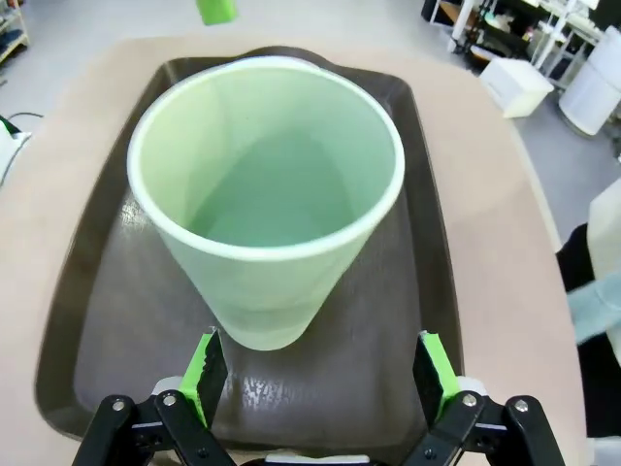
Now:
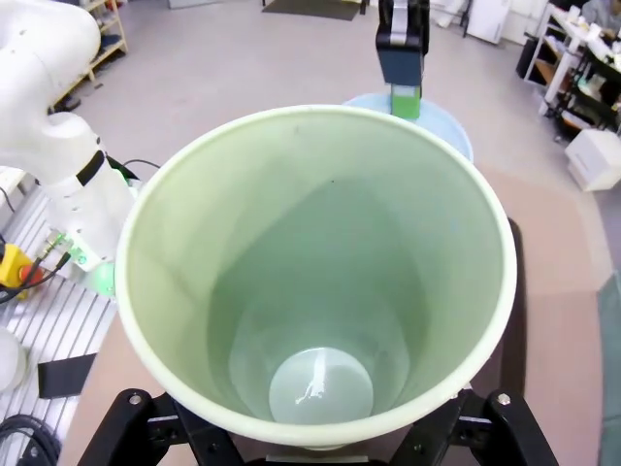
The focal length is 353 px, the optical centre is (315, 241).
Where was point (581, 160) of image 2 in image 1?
[495, 88]
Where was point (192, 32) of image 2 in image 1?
[91, 15]
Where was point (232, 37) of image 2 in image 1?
[130, 13]
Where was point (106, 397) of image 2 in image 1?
out of view
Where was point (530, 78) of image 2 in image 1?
[435, 20]
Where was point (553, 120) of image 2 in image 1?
[462, 56]
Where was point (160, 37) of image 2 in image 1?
[60, 25]
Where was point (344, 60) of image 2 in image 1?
[244, 20]
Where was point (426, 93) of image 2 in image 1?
[328, 41]
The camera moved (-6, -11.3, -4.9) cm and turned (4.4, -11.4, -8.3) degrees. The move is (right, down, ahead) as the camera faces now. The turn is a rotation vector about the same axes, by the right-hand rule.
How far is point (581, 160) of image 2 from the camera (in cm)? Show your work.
Same point in image 1: (495, 88)
Lens distortion: too large to triangulate
Depth by eye ≈ 163.1 cm
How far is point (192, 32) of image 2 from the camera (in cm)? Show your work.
Same point in image 1: (91, 15)
Lens distortion: too large to triangulate
Depth by eye ≈ 262.5 cm
